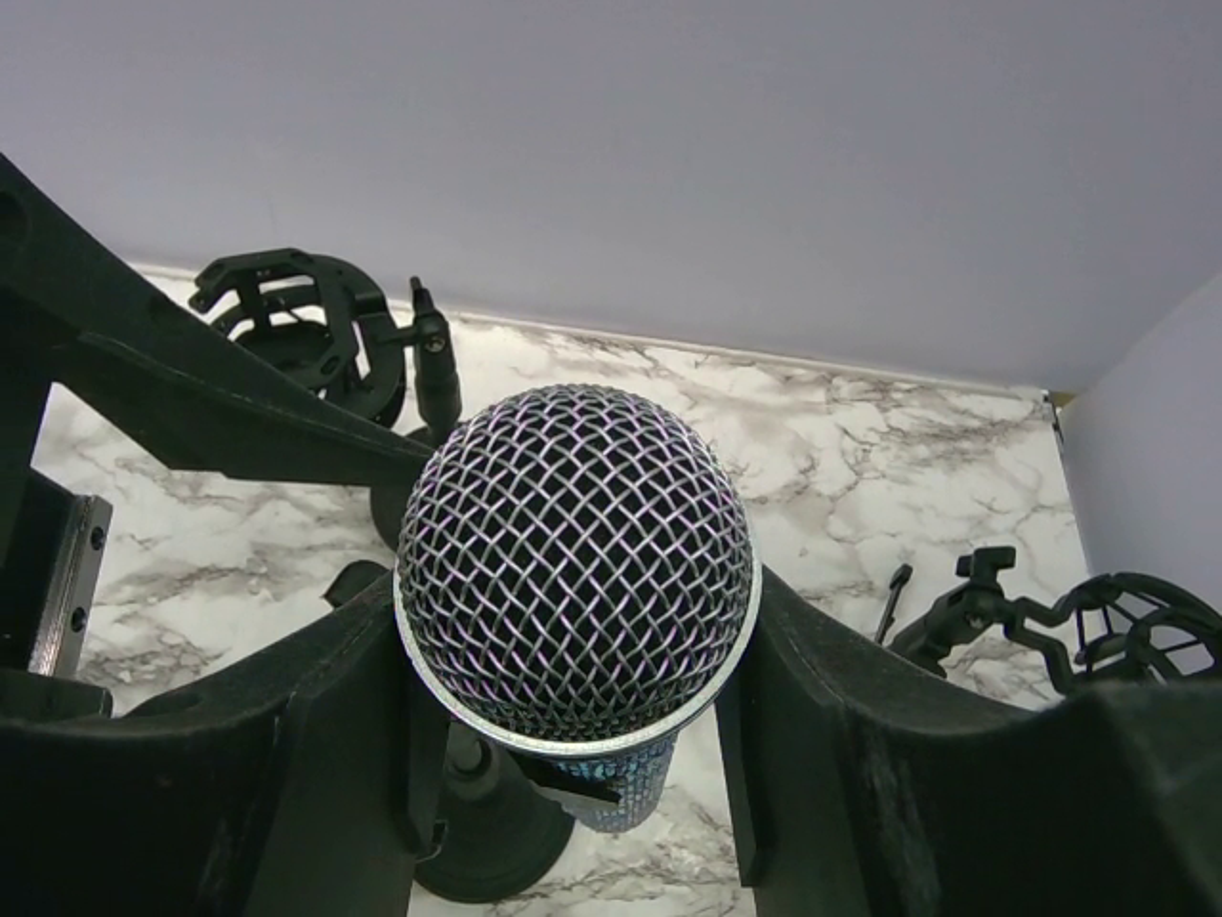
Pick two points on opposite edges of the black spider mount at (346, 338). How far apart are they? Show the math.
Real size ≈ 12.3 cm
Edges: (191, 296), (454, 367)
Size in pixels = √((454 - 191)² + (367 - 296)²) = 272 px
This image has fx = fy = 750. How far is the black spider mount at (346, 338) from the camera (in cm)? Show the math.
Distance = focal length × real size / size in pixels = 750 × 12.3 / 272 = 33.9 cm
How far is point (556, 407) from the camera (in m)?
0.100
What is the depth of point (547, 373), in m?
0.589
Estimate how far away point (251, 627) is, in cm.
46.6
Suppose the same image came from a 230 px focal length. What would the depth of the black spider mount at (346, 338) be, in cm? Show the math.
Distance = focal length × real size / size in pixels = 230 × 12.3 / 272 = 10.4 cm
